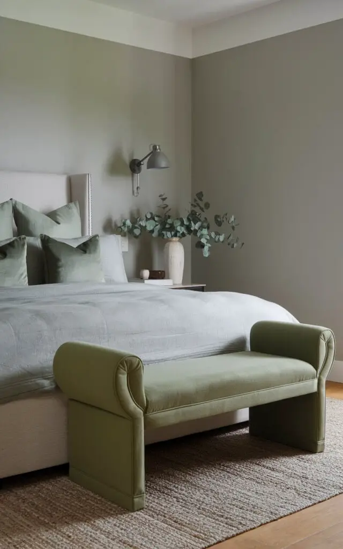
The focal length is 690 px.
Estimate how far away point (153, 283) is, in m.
5.10
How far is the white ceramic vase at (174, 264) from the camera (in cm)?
528.1
